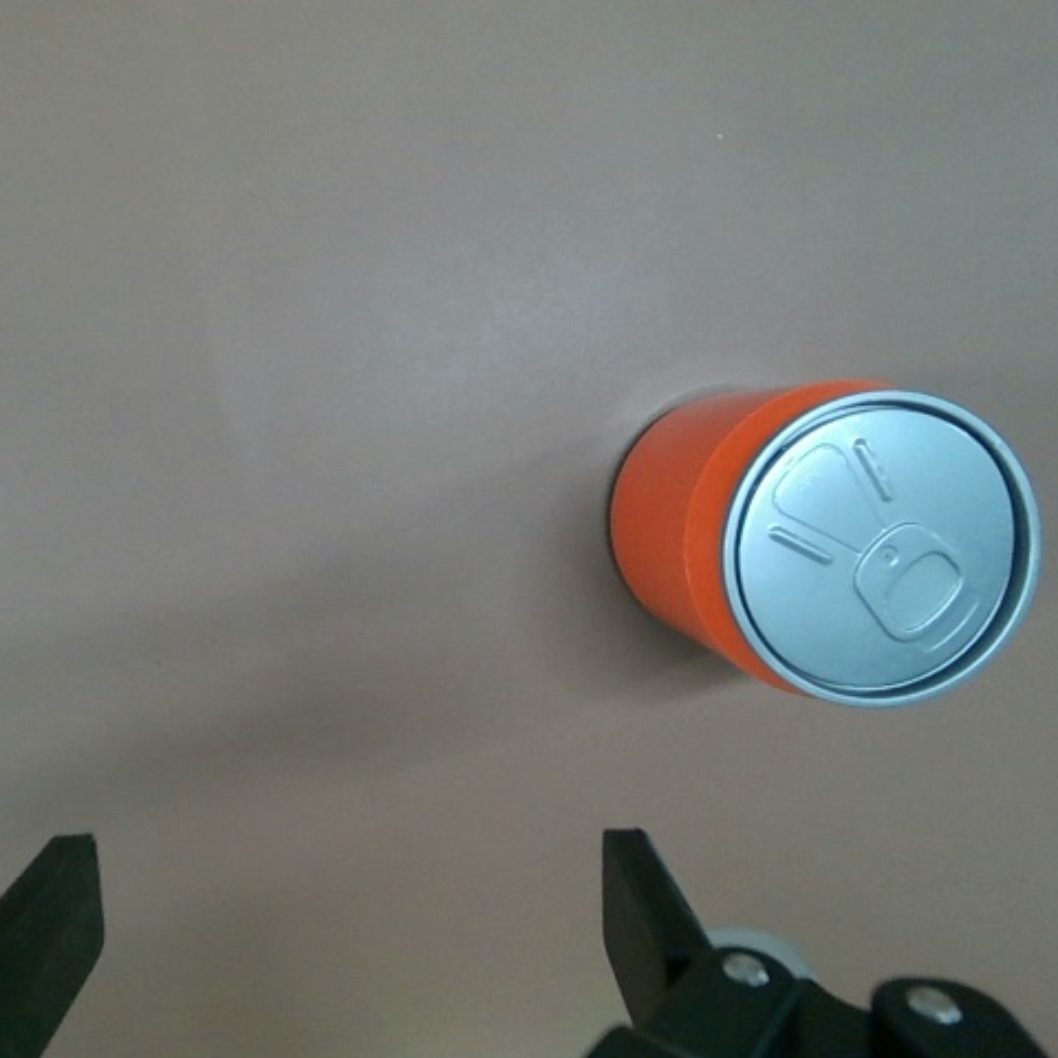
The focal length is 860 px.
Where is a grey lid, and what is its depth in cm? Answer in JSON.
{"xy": [880, 560], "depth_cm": 43.8}
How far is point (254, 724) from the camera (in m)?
0.650
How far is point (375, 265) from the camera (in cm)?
61.0
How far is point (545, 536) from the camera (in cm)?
63.6
